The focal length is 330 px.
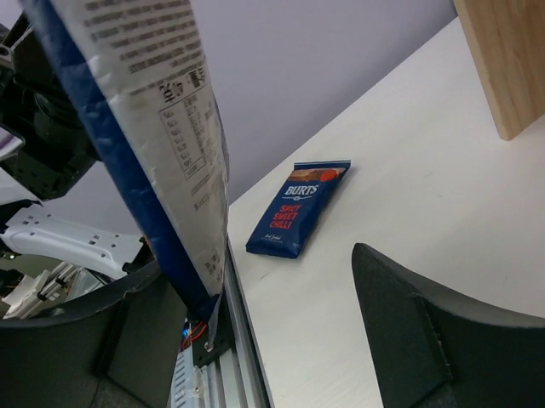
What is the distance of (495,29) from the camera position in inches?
13.06

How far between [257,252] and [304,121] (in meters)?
0.356

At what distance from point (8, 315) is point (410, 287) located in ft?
5.006

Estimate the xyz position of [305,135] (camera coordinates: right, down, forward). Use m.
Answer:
(0.069, -0.169, 0.782)

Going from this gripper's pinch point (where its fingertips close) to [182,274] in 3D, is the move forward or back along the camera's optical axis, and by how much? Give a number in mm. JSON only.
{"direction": "back", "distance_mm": 41}

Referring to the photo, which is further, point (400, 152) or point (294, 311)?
point (400, 152)

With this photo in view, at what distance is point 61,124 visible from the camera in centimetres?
26.4

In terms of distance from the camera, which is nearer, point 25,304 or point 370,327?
point 370,327

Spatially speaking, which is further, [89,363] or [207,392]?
[207,392]

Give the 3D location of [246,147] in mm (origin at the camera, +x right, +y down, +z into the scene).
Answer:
(-67, -137, 757)

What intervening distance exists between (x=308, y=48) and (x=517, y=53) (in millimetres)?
429

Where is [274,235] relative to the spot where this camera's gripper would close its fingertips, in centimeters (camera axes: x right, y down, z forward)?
(0.0, 2.4, 38.5)

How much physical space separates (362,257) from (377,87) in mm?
661

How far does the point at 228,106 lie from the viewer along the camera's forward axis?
2.317 feet

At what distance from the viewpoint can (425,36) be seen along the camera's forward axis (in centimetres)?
75.2

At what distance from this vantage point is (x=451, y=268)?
33.9cm

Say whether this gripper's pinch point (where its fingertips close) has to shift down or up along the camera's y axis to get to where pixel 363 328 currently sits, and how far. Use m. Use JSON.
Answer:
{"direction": "down", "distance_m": 0.109}

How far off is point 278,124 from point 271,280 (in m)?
0.391

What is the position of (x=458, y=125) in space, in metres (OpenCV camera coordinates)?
(0.262, -0.118, 0.475)

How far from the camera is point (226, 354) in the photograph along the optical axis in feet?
1.475

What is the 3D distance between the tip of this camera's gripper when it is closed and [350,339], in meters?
0.252

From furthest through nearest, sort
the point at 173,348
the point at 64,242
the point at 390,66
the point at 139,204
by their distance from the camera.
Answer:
1. the point at 390,66
2. the point at 64,242
3. the point at 173,348
4. the point at 139,204

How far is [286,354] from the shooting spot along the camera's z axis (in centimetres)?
39.3

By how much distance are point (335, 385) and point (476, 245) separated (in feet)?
0.661

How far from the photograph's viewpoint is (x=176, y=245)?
102 millimetres

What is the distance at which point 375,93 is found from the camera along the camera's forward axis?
693mm

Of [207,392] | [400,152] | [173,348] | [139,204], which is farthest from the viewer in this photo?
[400,152]
